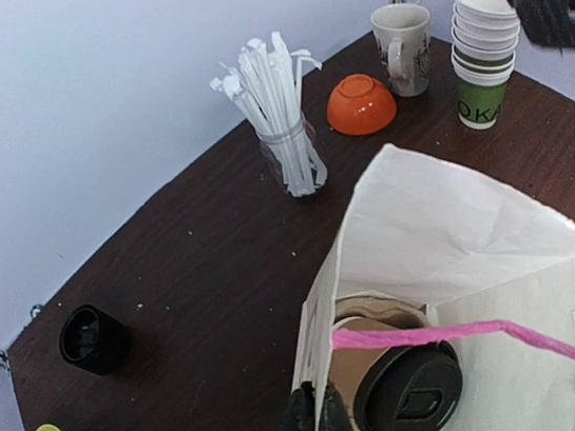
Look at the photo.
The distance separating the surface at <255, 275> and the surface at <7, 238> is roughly 17.7 inches.
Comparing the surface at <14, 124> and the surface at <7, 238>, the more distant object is the surface at <7, 238>.
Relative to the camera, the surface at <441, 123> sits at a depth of 19.8 inches.
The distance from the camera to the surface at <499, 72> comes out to 14.6 inches.
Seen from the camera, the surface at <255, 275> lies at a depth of 18.3 inches.
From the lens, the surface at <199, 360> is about 16.7 inches away.
